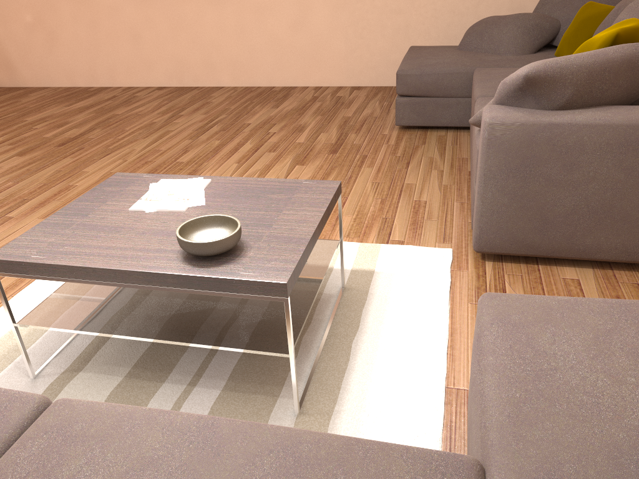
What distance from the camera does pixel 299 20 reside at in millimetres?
6485

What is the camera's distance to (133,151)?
484cm

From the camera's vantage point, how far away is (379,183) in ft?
12.7

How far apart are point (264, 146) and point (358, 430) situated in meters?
3.27

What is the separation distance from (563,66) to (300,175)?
82.4 inches

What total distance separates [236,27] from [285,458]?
6.42m

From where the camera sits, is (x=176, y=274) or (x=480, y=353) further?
(x=176, y=274)

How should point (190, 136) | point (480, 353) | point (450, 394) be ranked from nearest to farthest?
point (480, 353) < point (450, 394) < point (190, 136)

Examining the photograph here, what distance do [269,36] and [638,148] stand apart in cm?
512

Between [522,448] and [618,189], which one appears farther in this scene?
[618,189]

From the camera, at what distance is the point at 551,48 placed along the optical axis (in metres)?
5.05

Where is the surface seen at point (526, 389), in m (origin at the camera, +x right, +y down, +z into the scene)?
(0.46, 0.34, 1.24)

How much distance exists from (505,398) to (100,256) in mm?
1391

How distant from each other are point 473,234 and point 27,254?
199cm

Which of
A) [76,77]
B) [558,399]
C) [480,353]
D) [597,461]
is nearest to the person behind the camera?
[597,461]

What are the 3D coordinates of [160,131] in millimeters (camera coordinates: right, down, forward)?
(-1533, -1039, 5340)

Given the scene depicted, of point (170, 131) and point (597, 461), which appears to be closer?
point (597, 461)

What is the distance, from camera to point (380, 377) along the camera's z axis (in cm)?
211

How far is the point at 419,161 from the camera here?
4.22m

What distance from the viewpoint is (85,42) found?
23.8 ft

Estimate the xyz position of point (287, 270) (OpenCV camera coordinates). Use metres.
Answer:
(-0.10, 0.10, 1.76)

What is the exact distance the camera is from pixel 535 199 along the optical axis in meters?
2.60

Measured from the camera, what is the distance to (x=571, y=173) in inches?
98.7
